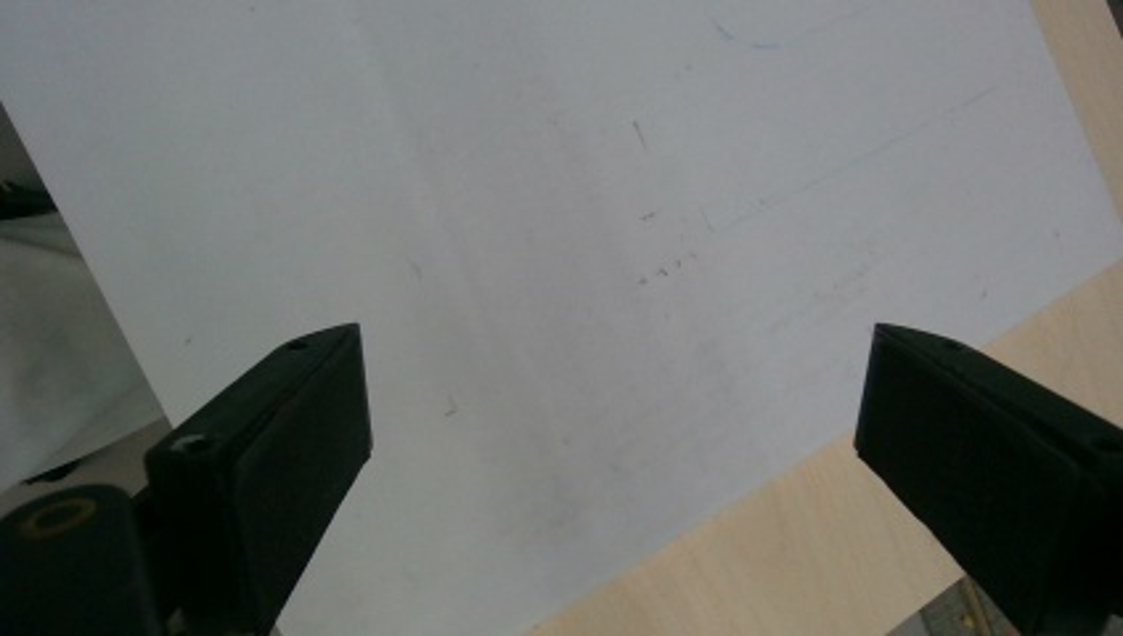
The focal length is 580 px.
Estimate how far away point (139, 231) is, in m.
0.23
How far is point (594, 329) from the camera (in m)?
0.27
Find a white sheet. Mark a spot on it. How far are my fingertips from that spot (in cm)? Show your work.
Where the fingertips would meet: pixel (606, 351), depth ≈ 11.2 cm
White sheet: pixel (618, 197), depth ≈ 27.5 cm
Forward = object depth - fingertip depth = 27.5 - 11.2 = 16.3 cm
Right of the fingertips ≈ 1.9 cm
Down from the fingertips ≈ -6.4 cm
Total distance = sqrt(forward^2 + right^2 + down^2) = sqrt(16.3^2 + 1.9^2 + (-6.4)^2) = 17.6 cm
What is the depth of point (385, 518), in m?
0.24
